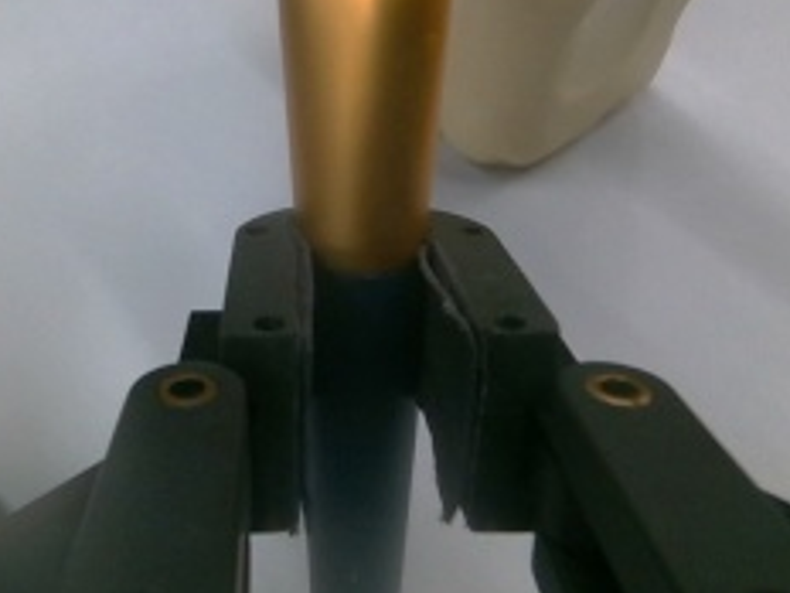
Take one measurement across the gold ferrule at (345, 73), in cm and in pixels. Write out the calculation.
True span ≈ 1.7 cm
Edge pixels: (287, 73), (440, 73)
Span in the image = 440 − 287 = 153 px
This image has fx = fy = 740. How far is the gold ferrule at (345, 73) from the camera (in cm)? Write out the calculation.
Depth = focal length × true span ÷ span in the image = 740 × 1.7 ÷ 153 = 8.2 cm
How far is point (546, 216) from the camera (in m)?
0.218
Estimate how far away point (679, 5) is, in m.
0.205
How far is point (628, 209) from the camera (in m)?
0.218
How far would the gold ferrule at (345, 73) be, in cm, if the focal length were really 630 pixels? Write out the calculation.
Depth = focal length × true span ÷ span in the image = 630 × 1.7 ÷ 153 = 7.0 cm
